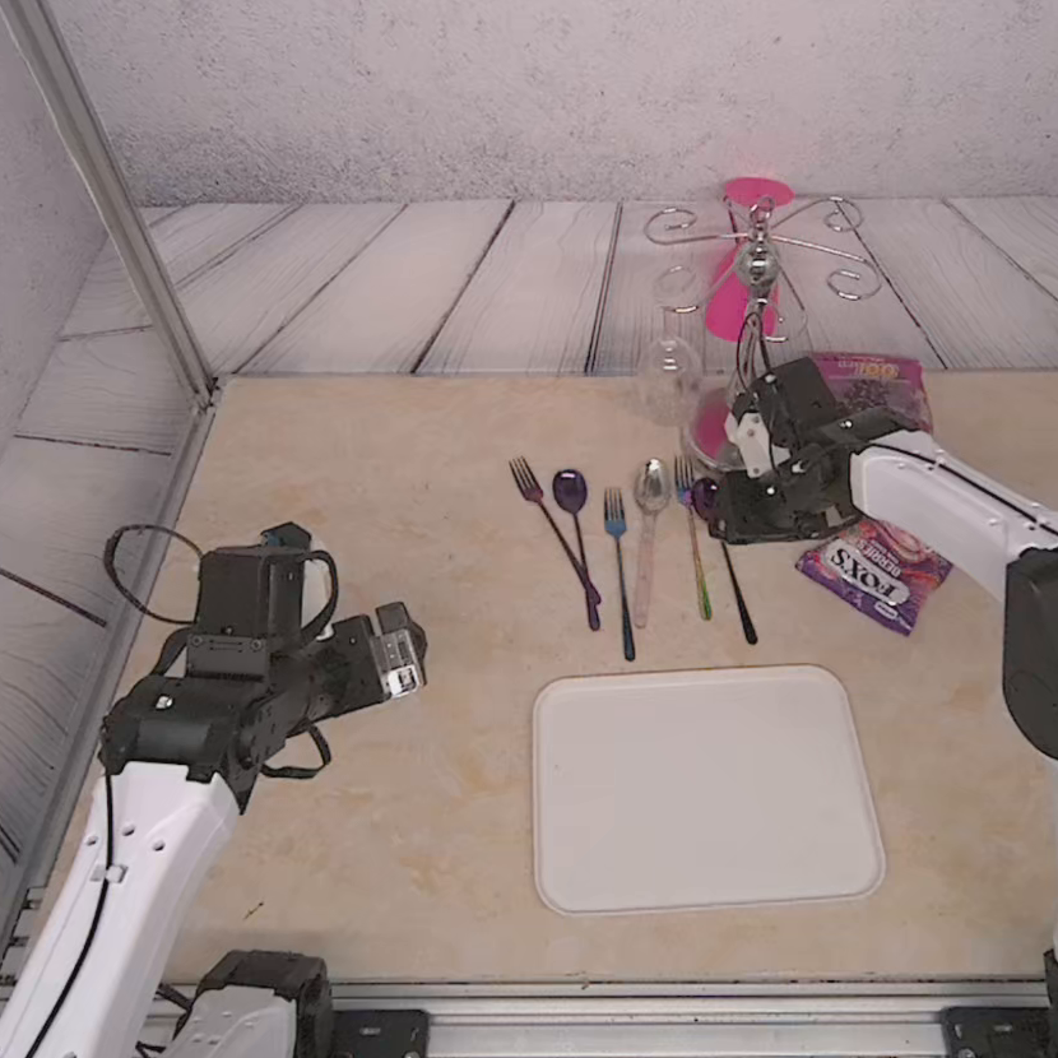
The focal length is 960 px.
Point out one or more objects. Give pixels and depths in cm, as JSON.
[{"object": "purple fork", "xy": [523, 474], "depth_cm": 112.9}, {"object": "purple spoon dark handle", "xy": [570, 487], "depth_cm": 110.9}]
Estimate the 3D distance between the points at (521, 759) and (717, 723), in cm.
18.9
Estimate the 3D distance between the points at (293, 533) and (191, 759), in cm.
23.8
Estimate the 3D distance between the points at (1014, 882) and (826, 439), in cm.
43.6
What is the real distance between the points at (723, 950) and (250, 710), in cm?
48.0
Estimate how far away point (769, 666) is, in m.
0.97
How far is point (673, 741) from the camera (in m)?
0.92
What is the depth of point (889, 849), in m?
0.85
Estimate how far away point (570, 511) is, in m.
1.10
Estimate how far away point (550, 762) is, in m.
0.90
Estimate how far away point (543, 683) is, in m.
0.95
